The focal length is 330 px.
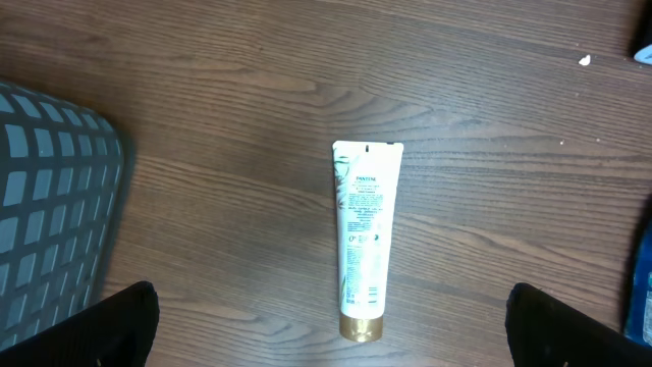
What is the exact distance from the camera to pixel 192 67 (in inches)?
15.01

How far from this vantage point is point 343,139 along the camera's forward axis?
1.237ft

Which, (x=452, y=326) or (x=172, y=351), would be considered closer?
(x=452, y=326)

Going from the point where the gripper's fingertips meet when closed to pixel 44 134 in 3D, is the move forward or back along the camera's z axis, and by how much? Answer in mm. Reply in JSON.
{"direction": "forward", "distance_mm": 160}

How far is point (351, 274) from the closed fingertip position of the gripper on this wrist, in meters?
0.27

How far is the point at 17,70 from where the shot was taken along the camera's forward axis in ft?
1.30

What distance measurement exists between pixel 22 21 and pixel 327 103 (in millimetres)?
376

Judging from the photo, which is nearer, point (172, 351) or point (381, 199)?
point (381, 199)

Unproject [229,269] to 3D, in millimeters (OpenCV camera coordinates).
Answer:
(-120, 103, 403)

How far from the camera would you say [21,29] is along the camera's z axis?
0.39m

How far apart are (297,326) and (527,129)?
35.0cm

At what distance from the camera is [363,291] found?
0.35 metres

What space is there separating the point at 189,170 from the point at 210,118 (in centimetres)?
6.7

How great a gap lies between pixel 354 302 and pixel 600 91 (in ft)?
1.15

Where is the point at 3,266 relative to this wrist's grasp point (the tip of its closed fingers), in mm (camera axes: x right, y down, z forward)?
(-241, 27, 149)

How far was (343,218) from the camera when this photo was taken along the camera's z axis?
36.0 cm

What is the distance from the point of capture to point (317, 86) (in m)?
0.37

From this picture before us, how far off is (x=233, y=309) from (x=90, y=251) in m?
0.17

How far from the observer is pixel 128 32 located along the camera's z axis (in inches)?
15.05

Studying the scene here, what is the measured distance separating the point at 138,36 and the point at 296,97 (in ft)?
0.66

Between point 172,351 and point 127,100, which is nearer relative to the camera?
point 127,100

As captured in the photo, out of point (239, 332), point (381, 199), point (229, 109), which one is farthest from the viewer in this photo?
point (239, 332)

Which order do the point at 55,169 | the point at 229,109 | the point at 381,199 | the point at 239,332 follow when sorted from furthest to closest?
the point at 239,332, the point at 229,109, the point at 381,199, the point at 55,169

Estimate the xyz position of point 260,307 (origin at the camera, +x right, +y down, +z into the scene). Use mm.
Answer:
(-83, 150, 405)

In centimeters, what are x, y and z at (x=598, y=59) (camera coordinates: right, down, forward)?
(28.9, -13.4, 35.0)

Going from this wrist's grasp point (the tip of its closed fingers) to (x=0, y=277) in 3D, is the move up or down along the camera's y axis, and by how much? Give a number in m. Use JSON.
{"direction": "down", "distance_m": 0.036}

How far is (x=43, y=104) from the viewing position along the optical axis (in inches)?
10.72
